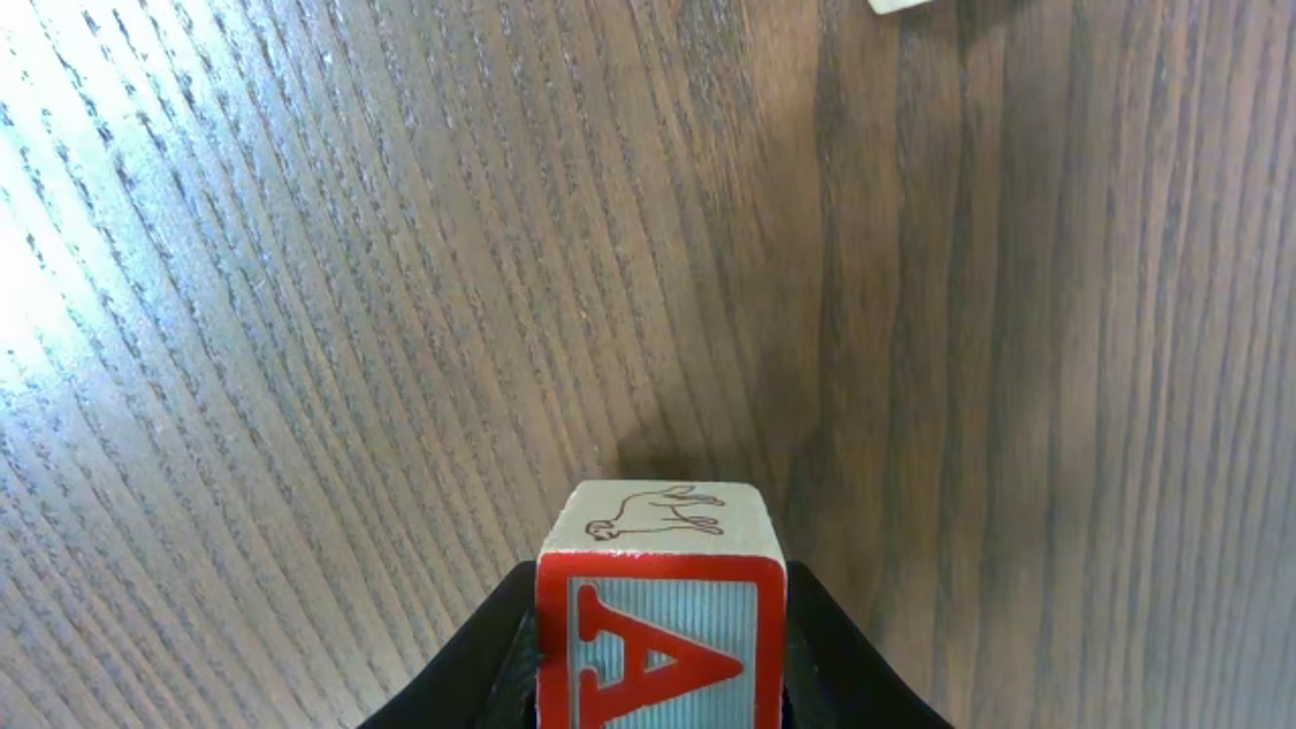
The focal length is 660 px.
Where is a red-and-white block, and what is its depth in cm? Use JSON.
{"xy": [659, 574], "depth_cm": 7.5}
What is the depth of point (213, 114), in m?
0.09
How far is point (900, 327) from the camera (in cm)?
12.3
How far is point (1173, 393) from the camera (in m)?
0.14
